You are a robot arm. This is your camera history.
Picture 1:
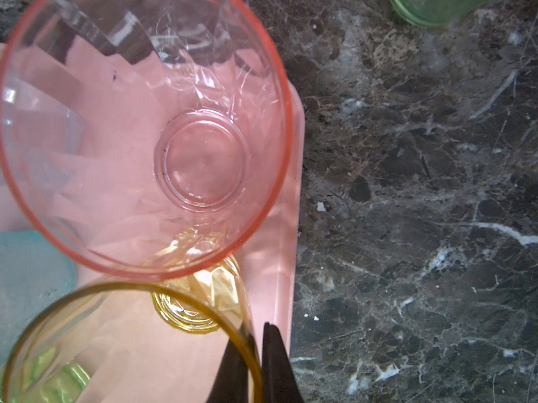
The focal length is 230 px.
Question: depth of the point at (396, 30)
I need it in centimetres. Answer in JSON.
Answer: {"answer_cm": 16.4}

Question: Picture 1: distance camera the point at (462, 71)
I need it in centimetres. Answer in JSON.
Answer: {"answer_cm": 17.0}

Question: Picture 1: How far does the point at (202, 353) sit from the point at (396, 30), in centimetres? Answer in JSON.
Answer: {"answer_cm": 25.3}

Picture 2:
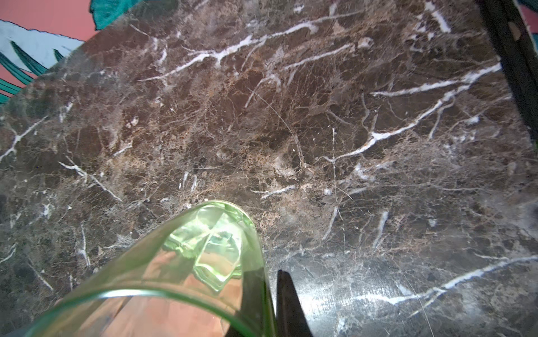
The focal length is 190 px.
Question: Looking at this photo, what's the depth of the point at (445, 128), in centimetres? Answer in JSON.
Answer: {"answer_cm": 20.0}

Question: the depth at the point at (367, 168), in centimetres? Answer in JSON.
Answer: {"answer_cm": 22.0}

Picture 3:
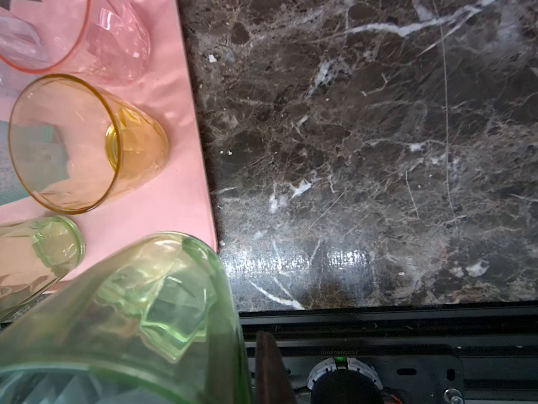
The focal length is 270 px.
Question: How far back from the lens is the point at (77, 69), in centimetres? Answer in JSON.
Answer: {"answer_cm": 16.5}

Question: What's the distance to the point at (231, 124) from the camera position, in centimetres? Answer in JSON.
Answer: {"answer_cm": 24.0}

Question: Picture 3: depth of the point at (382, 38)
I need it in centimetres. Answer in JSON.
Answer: {"answer_cm": 22.0}

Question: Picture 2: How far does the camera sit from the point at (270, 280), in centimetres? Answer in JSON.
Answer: {"answer_cm": 8.2}

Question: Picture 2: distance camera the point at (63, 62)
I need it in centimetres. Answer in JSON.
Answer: {"answer_cm": 35.3}

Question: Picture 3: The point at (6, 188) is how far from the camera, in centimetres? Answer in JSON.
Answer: {"answer_cm": 19.6}

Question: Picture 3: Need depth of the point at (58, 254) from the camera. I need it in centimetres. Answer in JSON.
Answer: {"answer_cm": 24.5}

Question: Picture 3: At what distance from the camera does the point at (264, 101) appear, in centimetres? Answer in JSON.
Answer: {"answer_cm": 23.5}

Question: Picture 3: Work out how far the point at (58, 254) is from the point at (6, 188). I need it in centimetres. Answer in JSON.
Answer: {"answer_cm": 7.7}

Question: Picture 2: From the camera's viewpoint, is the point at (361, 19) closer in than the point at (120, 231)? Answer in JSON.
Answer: {"answer": true}

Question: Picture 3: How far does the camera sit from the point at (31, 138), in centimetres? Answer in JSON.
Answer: {"answer_cm": 17.3}

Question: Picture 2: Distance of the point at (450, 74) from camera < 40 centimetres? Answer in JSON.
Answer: {"answer": true}

